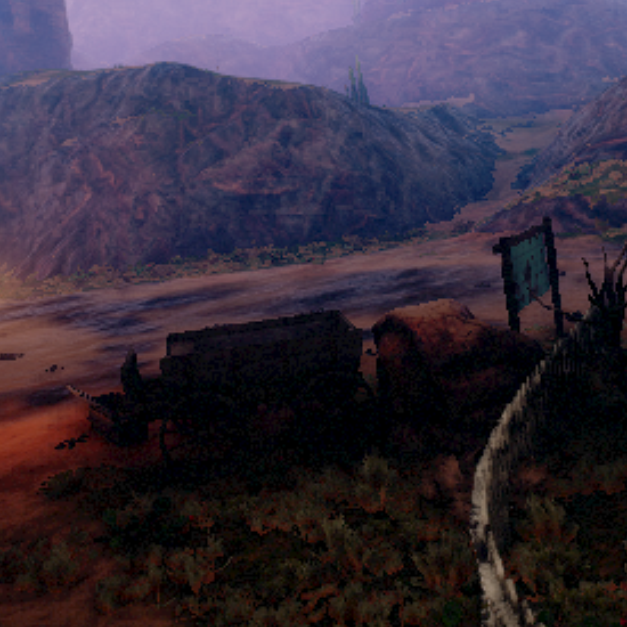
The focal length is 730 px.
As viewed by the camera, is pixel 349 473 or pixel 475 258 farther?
pixel 475 258

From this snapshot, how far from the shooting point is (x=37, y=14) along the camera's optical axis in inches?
2581

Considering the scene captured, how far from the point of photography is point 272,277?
2955 centimetres

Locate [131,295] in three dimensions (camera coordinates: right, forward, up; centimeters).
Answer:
(-728, 2911, 91)

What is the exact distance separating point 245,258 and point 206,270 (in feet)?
9.66

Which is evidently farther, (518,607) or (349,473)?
(349,473)

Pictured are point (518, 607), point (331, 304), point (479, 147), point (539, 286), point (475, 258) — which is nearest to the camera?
point (518, 607)

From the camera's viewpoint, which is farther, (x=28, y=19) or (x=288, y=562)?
(x=28, y=19)

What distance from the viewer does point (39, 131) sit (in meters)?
49.7

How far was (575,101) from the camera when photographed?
61064 mm

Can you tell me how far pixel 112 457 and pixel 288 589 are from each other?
4.93 metres

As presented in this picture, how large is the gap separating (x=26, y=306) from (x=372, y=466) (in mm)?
24000

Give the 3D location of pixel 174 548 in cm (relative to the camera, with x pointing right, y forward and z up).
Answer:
(-149, 827, -241)

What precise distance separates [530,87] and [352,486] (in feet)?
204

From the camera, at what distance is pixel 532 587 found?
22.1 feet

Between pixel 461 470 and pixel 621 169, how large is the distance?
2696cm

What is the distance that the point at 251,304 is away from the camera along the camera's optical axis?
23.4 meters

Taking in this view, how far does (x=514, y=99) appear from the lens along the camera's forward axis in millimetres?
63372

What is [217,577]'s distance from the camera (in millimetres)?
7629

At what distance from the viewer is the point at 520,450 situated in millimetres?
8517

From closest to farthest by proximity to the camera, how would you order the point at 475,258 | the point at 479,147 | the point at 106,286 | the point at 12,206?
1. the point at 475,258
2. the point at 106,286
3. the point at 12,206
4. the point at 479,147

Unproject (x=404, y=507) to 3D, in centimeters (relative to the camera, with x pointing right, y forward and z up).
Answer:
(98, 842, -201)

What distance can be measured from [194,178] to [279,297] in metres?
18.2
